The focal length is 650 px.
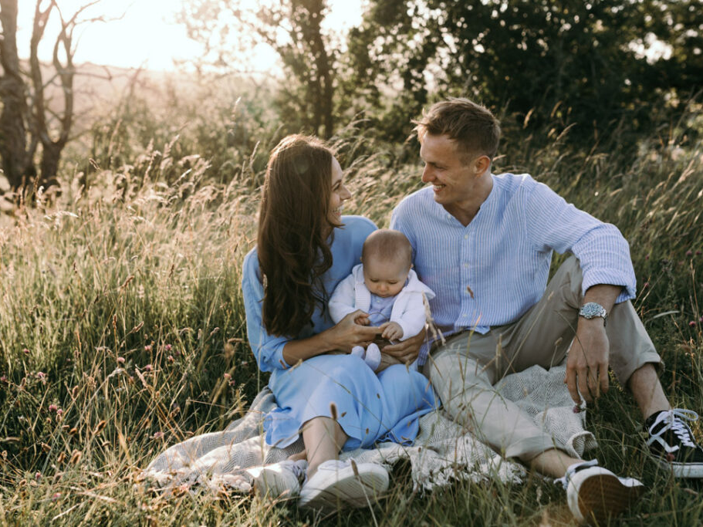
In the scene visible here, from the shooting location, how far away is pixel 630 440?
2500mm

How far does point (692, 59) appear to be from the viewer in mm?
10619

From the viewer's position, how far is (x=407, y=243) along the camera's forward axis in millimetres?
2935

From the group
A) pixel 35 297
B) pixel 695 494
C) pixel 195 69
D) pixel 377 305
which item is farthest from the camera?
pixel 195 69

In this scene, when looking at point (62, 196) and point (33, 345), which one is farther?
point (62, 196)

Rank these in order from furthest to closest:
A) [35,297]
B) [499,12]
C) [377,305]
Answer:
[499,12], [35,297], [377,305]

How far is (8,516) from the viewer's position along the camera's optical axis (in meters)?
2.04

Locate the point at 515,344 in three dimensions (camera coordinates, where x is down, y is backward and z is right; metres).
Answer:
(0.38, -3.03, 0.77)

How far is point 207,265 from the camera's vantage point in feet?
13.1

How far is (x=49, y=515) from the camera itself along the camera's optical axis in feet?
6.69

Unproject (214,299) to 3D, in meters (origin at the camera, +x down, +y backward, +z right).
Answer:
(0.19, -3.40, -0.71)

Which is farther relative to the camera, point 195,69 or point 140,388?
point 195,69

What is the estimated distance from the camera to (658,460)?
2171 mm

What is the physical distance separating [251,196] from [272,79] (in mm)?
6219

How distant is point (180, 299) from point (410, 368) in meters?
1.53

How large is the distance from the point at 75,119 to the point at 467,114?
8415 mm

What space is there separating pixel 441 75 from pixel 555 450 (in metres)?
7.94

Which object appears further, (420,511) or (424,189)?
(424,189)

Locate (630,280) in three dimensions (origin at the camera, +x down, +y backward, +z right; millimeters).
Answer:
(68, -2556, 1112)

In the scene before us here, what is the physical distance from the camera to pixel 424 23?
357 inches

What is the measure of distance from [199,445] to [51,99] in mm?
7068

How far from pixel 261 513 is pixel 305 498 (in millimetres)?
152

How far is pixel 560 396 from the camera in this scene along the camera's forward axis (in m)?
2.89
